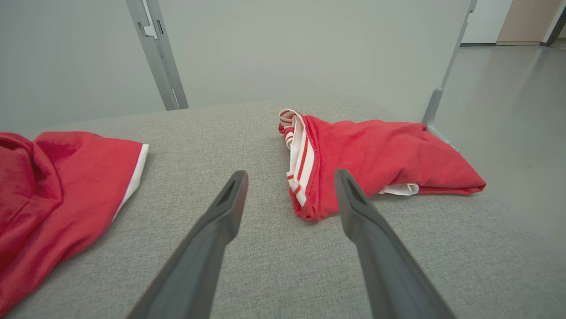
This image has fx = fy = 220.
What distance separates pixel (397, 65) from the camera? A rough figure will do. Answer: 0.78 metres
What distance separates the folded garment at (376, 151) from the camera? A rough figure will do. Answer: 0.23 metres
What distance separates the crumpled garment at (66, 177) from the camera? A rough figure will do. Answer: 0.22 metres
